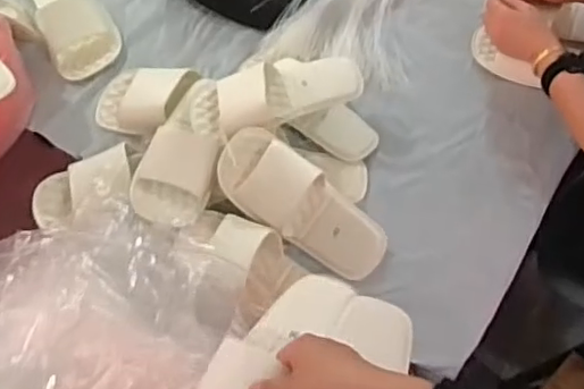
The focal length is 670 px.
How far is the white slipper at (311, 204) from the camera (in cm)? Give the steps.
Edges: (223, 148), (380, 265)
True span parallel to the image plane ≈ 24.9 cm
Apparent span = √((380 − 223)² + (265 − 148)²) = 196 px
Distance = focal length × true span ÷ apparent span = 670 × 24.9 ÷ 196 = 85.1 cm
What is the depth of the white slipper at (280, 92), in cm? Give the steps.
Edges: (217, 104), (361, 75)
True span parallel to the image plane ≈ 20.2 cm
Apparent span = √((361 − 217)² + (104 − 75)²) = 147 px
Distance = focal length × true span ÷ apparent span = 670 × 20.2 ÷ 147 = 92.1 cm
